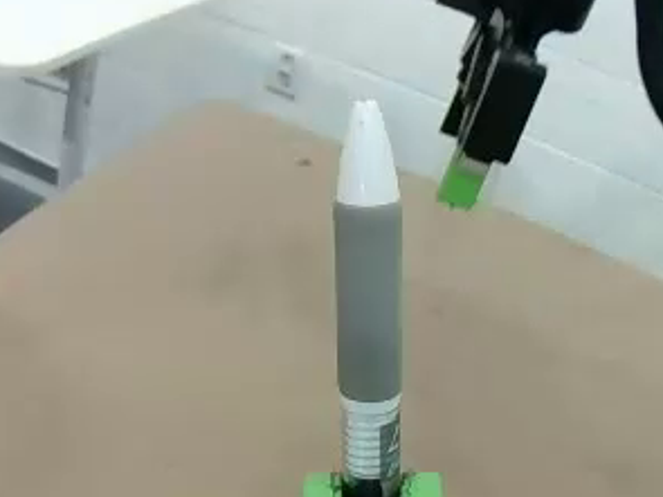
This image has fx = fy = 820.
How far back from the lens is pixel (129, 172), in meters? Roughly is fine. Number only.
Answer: 0.7
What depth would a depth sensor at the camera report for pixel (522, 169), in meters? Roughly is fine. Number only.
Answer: 1.7
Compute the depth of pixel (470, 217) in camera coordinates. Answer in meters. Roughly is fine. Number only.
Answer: 0.8
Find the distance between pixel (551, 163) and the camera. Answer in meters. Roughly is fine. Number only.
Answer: 1.7
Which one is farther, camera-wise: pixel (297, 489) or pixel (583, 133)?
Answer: pixel (583, 133)
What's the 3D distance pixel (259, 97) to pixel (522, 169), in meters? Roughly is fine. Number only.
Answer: 0.6
